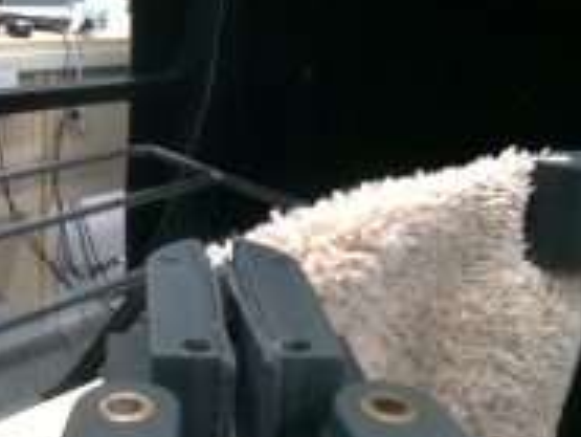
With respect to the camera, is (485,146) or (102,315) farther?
(102,315)

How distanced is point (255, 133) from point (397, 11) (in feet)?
1.286

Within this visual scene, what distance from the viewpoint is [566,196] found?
170 mm

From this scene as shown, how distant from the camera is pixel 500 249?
0.580 ft

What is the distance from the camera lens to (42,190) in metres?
1.614

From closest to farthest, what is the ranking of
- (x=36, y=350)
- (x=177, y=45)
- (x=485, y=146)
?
1. (x=485, y=146)
2. (x=177, y=45)
3. (x=36, y=350)

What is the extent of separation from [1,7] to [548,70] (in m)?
1.396

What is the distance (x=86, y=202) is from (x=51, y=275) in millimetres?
212

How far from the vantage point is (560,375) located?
0.185 m

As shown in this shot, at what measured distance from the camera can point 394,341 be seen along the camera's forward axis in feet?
0.561

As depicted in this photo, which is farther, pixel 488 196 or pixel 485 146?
pixel 485 146

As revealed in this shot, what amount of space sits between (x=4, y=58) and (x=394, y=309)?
141.0 cm

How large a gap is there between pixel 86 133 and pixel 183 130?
13.50 inches

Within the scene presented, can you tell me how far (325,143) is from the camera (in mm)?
1520

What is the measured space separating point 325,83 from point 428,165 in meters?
0.292

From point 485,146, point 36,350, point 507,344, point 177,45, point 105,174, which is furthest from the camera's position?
point 105,174

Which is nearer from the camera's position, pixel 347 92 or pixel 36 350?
pixel 347 92

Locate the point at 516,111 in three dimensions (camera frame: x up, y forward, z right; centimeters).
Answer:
(17.4, 124.1, 36.3)

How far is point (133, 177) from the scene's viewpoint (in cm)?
148.1

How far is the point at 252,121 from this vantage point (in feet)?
5.091

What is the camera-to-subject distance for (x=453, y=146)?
1.324 meters

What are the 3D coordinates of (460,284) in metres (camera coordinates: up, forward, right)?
(-0.016, 0.176, 0.040)

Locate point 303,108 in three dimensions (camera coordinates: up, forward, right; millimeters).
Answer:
(236, 1533, 19)
